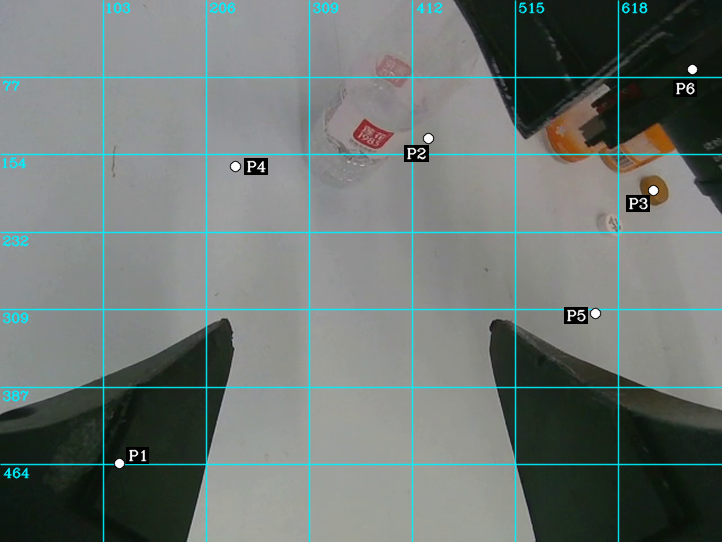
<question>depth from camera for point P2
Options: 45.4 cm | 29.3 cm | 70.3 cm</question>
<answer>45.4 cm</answer>
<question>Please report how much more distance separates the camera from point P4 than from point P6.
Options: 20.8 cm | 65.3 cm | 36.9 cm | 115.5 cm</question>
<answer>20.8 cm</answer>
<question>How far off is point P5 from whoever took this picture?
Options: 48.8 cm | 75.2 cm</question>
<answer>48.8 cm</answer>
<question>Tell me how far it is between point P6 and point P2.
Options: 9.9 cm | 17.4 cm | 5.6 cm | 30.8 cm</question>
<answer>30.8 cm</answer>
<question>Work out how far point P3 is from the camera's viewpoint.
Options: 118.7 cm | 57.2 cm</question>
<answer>57.2 cm</answer>
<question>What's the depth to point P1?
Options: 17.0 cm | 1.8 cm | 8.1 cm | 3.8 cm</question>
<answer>8.1 cm</answer>
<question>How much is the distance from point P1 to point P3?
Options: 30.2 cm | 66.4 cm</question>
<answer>66.4 cm</answer>
